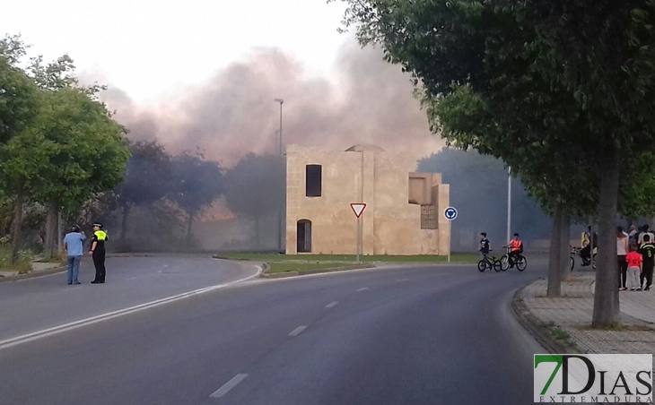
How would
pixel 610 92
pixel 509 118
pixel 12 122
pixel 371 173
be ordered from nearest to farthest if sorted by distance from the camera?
1. pixel 610 92
2. pixel 509 118
3. pixel 12 122
4. pixel 371 173

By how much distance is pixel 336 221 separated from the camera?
59125 millimetres

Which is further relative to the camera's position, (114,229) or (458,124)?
(114,229)

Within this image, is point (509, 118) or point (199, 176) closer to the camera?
point (509, 118)

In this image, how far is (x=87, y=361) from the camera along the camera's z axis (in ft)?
36.3

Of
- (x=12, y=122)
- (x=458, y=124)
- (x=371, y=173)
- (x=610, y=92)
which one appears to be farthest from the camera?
(x=371, y=173)

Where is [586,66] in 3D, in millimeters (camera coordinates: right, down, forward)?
(3535, -1856, 12266)

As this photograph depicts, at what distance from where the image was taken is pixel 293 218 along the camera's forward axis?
58.5 metres

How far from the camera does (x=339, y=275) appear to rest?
112 feet

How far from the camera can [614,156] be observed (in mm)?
14484

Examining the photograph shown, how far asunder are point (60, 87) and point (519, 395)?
41253 millimetres

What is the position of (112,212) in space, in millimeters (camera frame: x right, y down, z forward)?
(-16494, 792, 68938)

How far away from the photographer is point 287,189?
58.4 m

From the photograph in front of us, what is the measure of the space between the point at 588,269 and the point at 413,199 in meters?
25.0

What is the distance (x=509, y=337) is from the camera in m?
14.5

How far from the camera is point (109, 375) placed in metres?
10.0

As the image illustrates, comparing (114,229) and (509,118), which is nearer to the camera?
(509,118)

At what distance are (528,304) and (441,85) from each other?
22.4 feet

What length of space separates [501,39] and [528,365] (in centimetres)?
537

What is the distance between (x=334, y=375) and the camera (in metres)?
10.3

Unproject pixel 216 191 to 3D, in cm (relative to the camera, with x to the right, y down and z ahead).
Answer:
(-886, -90, 7181)

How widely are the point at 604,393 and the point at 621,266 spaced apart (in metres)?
16.5

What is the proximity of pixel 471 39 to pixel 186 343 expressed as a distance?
659cm
